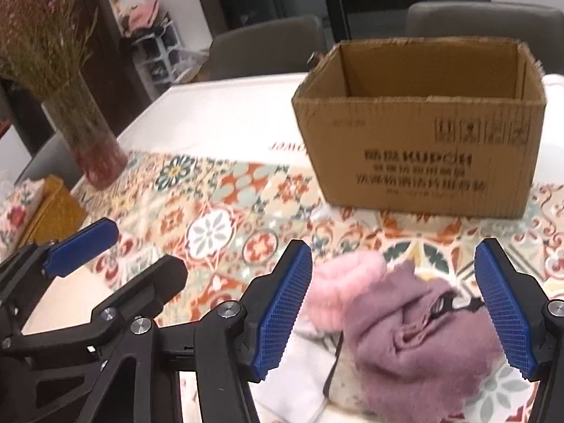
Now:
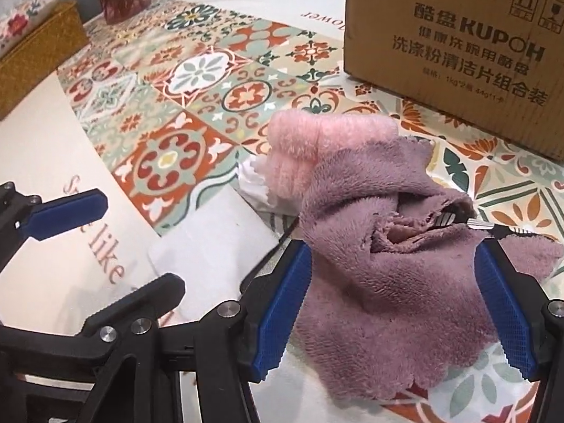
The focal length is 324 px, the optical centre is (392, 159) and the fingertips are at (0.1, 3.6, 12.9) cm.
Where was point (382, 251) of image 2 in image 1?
[402, 350]
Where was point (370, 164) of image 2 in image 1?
[376, 299]
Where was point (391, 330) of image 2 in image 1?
[424, 389]
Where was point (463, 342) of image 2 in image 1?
[466, 384]
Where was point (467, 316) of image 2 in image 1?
[463, 370]
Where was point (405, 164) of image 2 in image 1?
[398, 288]
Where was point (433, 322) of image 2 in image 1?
[446, 378]
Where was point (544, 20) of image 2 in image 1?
[464, 137]
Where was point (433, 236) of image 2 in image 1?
[430, 330]
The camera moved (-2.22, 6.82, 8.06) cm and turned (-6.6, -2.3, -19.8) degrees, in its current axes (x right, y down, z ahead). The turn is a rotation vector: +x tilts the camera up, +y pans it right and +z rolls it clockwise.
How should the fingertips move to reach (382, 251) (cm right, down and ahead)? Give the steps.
Match in image 1: (402, 350)
Lens distortion: too large to triangulate
Depth: about 13.5 cm
Right of the camera = (x - centre x) * depth / focal length = (382 - 392) * 13.5 / 324 = -0.4 cm
Down from the camera = (y - centre y) * depth / focal length = (251 - 159) * 13.5 / 324 = 3.8 cm
Offset = (right, down, depth) - fingertips = (-0.4, 3.8, 13.5) - (0.1, 3.6, 12.9) = (-0.5, 0.2, 0.6) cm
If I closed now, would that point be between the fingertips? yes
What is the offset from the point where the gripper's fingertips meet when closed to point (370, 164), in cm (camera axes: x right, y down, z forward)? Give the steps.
Match in image 1: (376, 299)
Lens distortion: too large to triangulate
Depth: about 15.6 cm
Right of the camera = (x - centre x) * depth / focal length = (370 - 392) * 15.6 / 324 = -1.1 cm
Down from the camera = (y - centre y) * depth / focal length = (164 - 159) * 15.6 / 324 = 0.2 cm
Offset = (right, down, depth) - fingertips = (-1.1, 0.2, 15.6) - (0.1, 3.6, 12.9) = (-1.2, -3.4, 2.7) cm
If I closed now, would that point be between the fingertips? no
